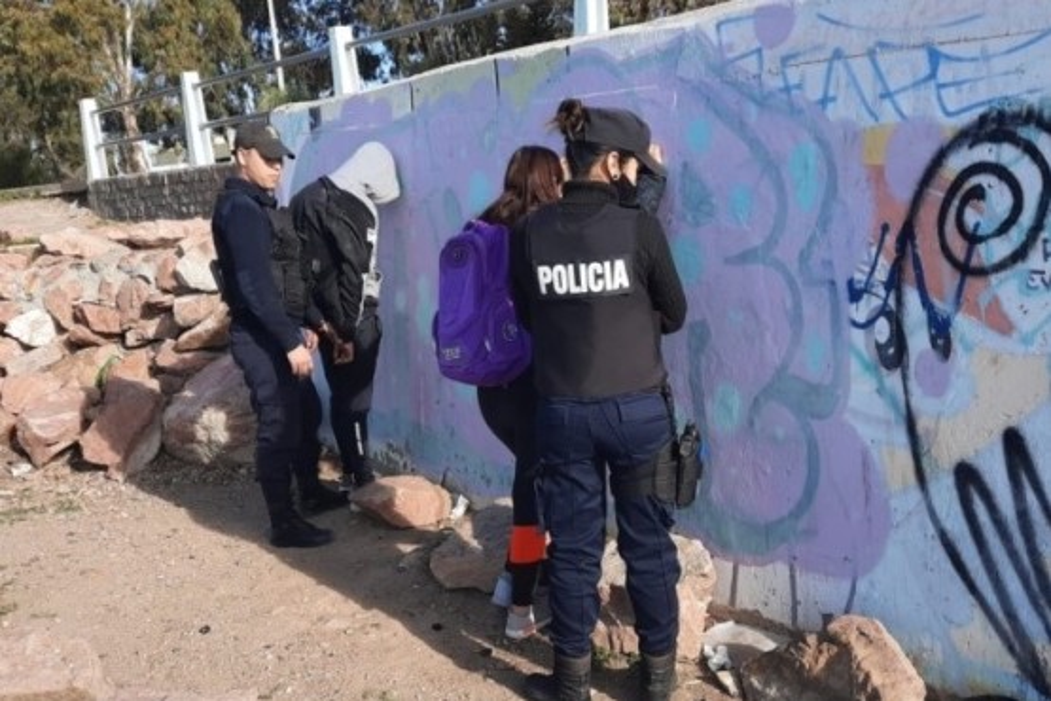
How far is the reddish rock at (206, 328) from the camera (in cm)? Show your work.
Opposite edges: (175, 348), (228, 311)
Actual size: about 41.6 cm
Size in pixels = sqrt((228 - 175)^2 + (348 - 311)^2) = 65 px
Focal length: about 1080 px
Depth = focal length * actual size / size in pixels = 1080 * 41.6 / 65 = 691.2 cm
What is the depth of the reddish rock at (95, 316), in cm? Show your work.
Opposite edges: (74, 314), (121, 323)
Actual size: about 33.9 cm
Size in pixels = sqrt((121 - 74)^2 + (323 - 314)^2) = 48 px
Depth = focal length * actual size / size in pixels = 1080 * 33.9 / 48 = 762.8 cm
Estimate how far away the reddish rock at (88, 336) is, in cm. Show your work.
Opposite edges: (73, 325), (106, 343)
Actual size: about 27.2 cm
Size in pixels = sqrt((106 - 73)^2 + (343 - 325)^2) = 38 px
Depth = focal length * actual size / size in pixels = 1080 * 27.2 / 38 = 773.1 cm
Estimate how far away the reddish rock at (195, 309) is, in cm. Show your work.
Opposite edges: (173, 319), (219, 295)
Actual size: about 34.3 cm
Size in pixels = sqrt((219 - 173)^2 + (319 - 295)^2) = 52 px
Depth = focal length * actual size / size in pixels = 1080 * 34.3 / 52 = 712.4 cm
